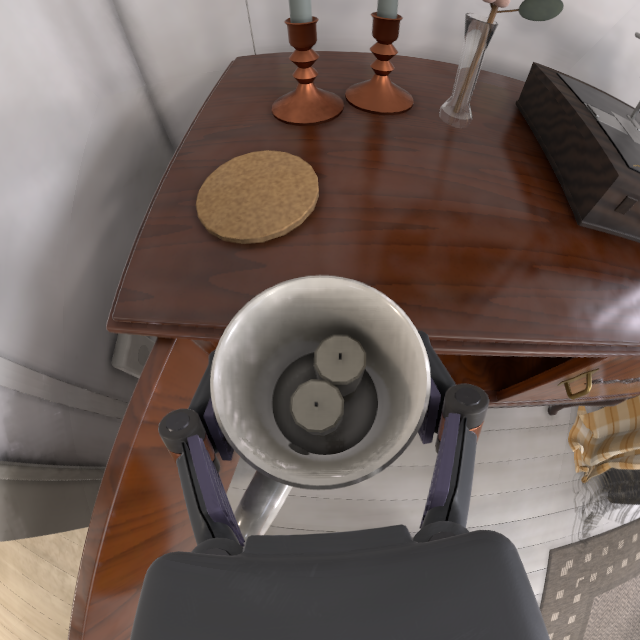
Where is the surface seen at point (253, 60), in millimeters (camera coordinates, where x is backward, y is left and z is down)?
(-394, 105, -409)

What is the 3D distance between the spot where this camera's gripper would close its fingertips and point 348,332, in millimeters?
23

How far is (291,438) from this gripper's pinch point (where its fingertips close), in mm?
41

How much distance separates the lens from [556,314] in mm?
219

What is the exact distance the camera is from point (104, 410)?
0.478 m

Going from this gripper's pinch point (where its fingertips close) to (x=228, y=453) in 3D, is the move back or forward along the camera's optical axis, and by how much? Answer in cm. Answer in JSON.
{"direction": "back", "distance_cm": 2.6}

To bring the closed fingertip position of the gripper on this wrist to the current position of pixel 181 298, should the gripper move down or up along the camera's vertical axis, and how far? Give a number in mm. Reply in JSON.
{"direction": "up", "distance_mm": 39}

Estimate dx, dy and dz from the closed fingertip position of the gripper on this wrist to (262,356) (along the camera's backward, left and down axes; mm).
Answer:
(-3, 25, -7)

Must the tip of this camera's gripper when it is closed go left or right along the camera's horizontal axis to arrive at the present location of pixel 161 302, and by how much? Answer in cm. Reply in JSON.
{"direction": "left", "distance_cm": 12.4}

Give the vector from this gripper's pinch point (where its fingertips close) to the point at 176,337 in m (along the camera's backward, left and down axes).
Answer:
(-0.099, 0.110, -0.010)

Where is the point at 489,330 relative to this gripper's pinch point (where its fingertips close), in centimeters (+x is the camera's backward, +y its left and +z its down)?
(-8.2, -12.3, -1.5)

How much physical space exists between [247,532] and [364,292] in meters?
0.092

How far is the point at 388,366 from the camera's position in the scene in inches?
5.27

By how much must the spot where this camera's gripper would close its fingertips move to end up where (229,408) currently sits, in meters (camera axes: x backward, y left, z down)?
(0.029, 0.031, 0.007)

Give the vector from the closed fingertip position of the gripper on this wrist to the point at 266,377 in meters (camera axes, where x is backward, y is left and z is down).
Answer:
(-0.014, 0.025, 0.004)

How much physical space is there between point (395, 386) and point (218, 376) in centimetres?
6.9

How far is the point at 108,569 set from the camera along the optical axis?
0.186 meters

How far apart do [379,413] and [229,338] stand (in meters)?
0.081

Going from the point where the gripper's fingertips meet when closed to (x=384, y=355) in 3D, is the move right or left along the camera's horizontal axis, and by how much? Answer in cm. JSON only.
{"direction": "right", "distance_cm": 2.7}

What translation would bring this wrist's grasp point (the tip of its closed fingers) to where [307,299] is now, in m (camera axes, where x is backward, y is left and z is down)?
(0.011, 0.005, -0.031)
